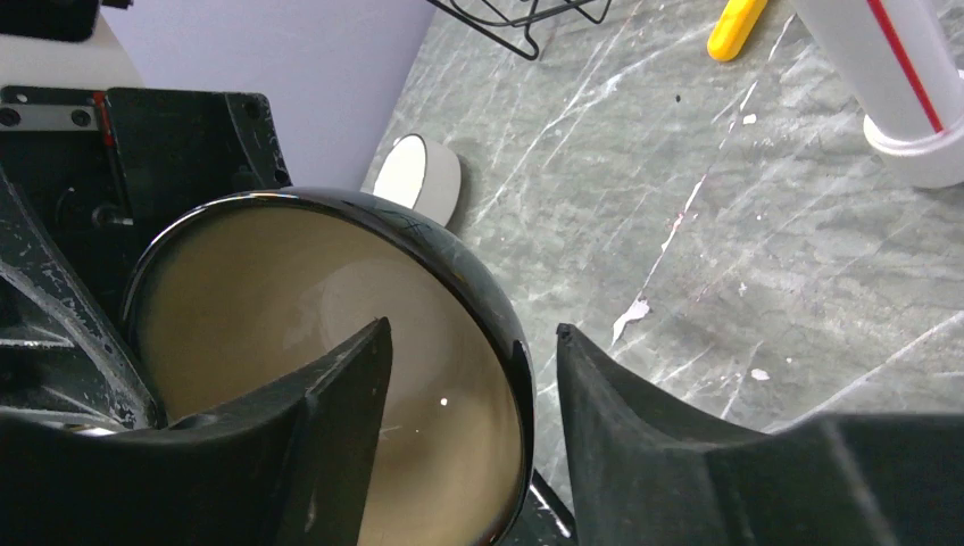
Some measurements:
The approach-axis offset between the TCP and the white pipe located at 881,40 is 50 millimetres.
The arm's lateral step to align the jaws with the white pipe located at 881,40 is 111 millimetres right.
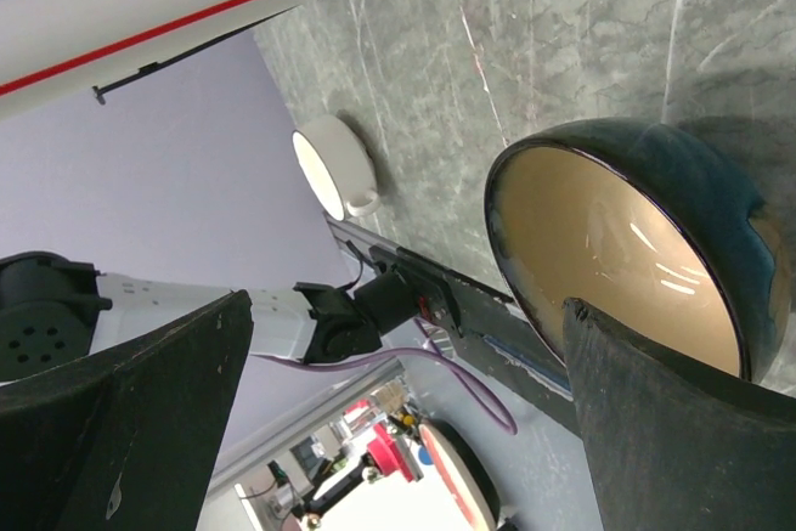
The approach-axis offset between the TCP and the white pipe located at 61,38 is 32 millimetres.
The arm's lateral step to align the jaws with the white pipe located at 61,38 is 79 millimetres left.
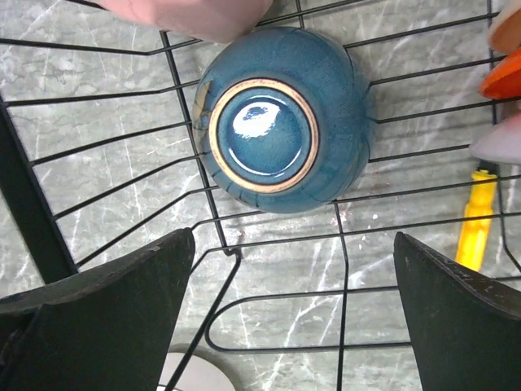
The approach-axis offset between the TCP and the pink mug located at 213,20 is 106 millimetres.
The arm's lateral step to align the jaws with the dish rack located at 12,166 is 120 millimetres left.
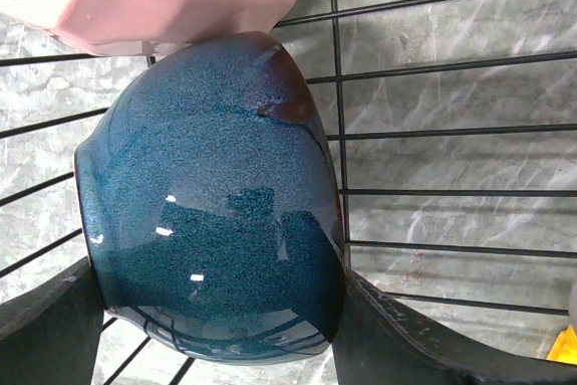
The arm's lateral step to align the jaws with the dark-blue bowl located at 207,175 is 2 millimetres left.
